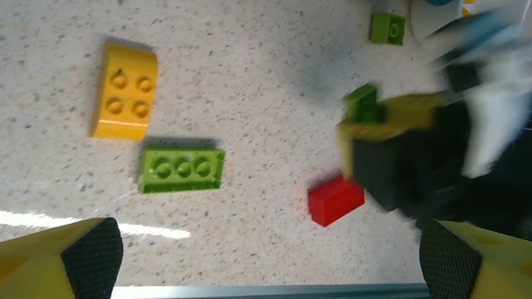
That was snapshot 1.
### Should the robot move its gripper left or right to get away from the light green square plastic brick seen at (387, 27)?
Left

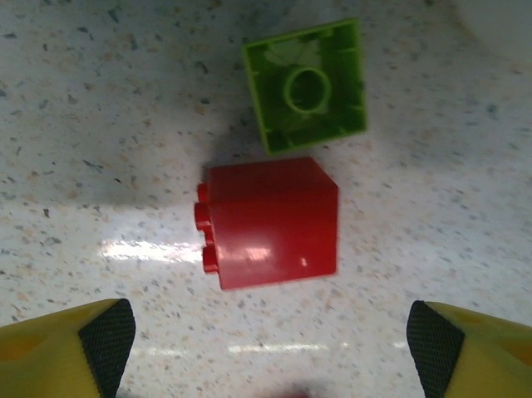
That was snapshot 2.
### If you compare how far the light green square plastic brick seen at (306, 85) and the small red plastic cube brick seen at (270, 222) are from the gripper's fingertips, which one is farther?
The light green square plastic brick

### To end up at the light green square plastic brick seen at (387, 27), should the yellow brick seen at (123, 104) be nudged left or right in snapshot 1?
Right

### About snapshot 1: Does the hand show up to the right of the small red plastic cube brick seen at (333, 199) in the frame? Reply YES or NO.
NO

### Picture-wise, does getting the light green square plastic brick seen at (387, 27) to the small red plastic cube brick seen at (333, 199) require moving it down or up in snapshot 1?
Down

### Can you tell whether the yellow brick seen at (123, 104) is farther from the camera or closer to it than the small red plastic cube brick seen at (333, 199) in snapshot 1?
Closer

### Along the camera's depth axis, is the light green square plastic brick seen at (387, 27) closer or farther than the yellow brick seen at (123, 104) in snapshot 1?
Farther

